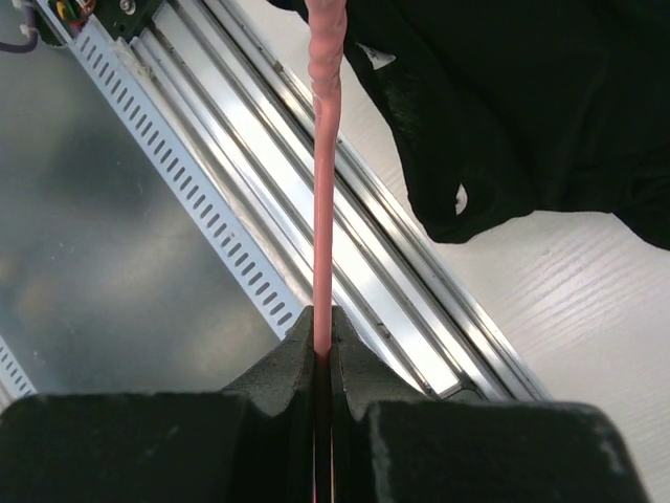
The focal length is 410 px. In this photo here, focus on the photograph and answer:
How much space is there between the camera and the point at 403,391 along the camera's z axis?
2.98 inches

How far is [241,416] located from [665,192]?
0.290 meters

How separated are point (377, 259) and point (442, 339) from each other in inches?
3.12

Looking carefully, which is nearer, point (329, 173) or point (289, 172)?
point (329, 173)

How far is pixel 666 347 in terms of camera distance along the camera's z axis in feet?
0.861

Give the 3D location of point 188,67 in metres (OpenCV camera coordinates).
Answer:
(-0.129, -0.165, 0.359)

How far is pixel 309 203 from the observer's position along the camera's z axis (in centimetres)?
33.9

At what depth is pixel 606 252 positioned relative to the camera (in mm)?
266

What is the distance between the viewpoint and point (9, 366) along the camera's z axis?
52.1cm

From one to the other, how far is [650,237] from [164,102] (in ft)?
1.287

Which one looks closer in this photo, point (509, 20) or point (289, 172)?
point (509, 20)

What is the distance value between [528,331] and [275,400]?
271 millimetres

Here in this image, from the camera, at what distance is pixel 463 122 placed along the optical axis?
0.259 meters

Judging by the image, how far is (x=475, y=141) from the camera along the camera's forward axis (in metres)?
0.259

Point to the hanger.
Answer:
[321,210]

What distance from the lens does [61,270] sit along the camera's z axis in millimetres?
458

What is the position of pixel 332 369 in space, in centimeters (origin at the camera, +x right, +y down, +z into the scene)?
(-0.1, 2.5, 9.1)

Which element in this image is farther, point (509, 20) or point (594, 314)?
point (594, 314)
